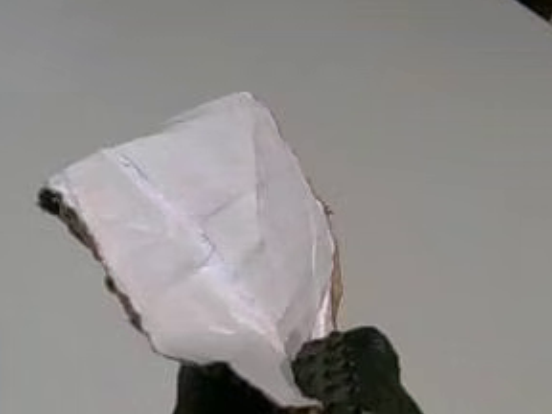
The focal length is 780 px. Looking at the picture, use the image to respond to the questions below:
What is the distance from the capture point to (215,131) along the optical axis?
10.6cm

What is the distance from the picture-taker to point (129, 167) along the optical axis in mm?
88

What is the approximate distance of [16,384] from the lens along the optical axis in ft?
0.66

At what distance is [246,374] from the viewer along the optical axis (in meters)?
0.07

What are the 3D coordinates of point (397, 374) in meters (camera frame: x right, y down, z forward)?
(0.013, 0.018, 0.082)

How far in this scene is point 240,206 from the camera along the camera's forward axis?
0.10 m

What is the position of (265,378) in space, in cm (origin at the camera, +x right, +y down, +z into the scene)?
(-0.1, 1.6, 7.3)

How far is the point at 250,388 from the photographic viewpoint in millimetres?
72

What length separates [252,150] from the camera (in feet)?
0.36

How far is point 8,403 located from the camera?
195 mm

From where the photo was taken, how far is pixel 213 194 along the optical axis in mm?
96
